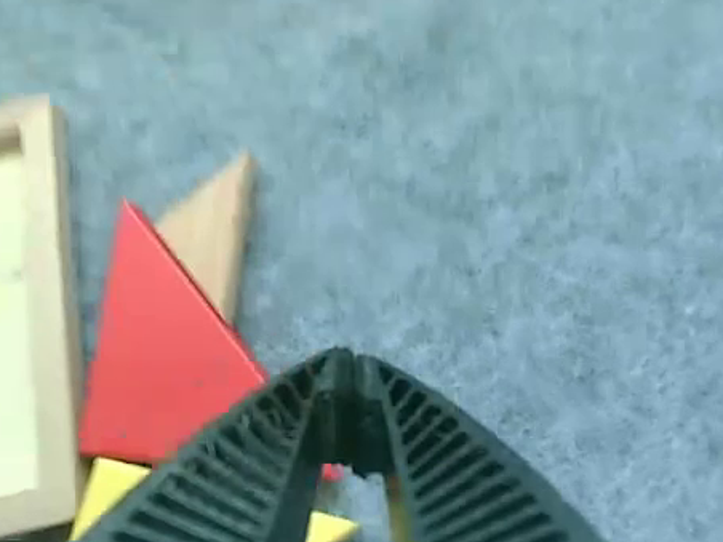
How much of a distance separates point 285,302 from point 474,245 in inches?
2.14

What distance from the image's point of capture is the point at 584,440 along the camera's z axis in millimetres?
179

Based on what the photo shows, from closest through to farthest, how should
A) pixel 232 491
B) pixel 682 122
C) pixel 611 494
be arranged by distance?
pixel 232 491 → pixel 611 494 → pixel 682 122

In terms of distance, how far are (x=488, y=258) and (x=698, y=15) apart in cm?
9.7

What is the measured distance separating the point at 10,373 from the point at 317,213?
9.1 cm

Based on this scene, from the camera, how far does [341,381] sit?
0.116 meters

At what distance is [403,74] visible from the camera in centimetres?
21.4

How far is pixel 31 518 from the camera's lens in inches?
7.37

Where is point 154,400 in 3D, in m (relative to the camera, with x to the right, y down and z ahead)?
(-0.053, 0.033, 0.190)

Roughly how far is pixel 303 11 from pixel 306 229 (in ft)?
0.239

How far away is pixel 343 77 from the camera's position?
0.217m

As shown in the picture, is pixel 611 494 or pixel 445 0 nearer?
pixel 611 494

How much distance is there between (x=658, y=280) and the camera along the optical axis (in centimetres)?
18.6

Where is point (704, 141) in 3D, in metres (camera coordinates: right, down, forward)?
(0.095, -0.036, 0.194)

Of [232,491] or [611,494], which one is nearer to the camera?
[232,491]

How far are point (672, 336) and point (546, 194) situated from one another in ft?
0.163

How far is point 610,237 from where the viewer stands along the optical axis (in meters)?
0.191

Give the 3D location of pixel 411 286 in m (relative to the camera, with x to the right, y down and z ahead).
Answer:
(0.014, 0.004, 0.196)

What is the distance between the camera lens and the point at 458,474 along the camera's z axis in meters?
0.098

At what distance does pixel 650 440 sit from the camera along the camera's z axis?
0.176 meters

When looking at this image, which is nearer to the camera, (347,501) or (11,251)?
(347,501)

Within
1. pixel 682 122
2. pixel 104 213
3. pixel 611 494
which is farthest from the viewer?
pixel 104 213

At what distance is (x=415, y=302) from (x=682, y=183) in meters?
0.080
